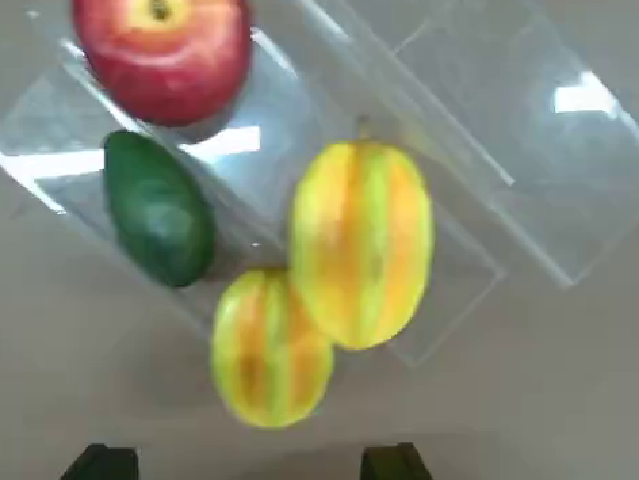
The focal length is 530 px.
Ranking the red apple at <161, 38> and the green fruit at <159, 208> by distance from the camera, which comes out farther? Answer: The green fruit sits farther back.
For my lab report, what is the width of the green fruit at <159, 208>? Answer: Maybe 5.4 centimetres.
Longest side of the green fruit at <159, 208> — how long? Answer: Best guess, 9.6 centimetres.
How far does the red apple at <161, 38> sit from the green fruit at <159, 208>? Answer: Close to 10.3 centimetres.
